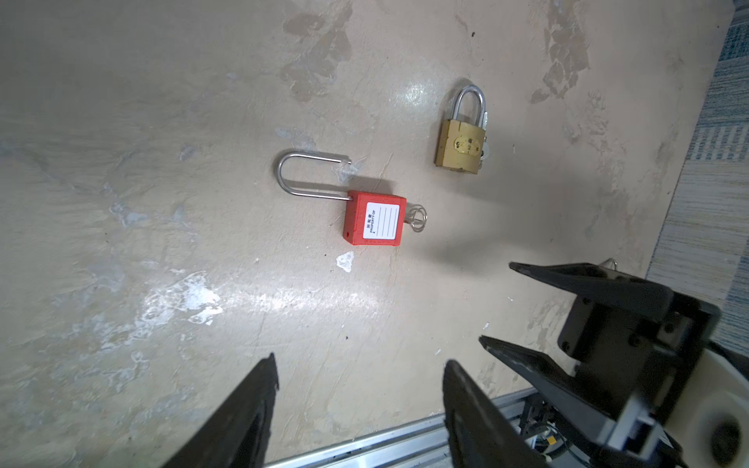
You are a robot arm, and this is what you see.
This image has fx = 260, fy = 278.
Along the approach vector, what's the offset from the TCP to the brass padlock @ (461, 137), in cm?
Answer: roughly 18.1 cm
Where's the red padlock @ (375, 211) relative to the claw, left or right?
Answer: right
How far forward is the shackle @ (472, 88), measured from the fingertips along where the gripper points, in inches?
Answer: roughly 7.8 in
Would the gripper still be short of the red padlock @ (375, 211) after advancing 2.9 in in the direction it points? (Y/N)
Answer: Y
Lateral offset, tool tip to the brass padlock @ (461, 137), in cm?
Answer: right 9.4 cm
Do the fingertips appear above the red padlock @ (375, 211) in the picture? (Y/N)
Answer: N
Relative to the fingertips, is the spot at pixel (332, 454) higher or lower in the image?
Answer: lower
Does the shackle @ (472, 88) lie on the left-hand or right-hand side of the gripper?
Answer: right
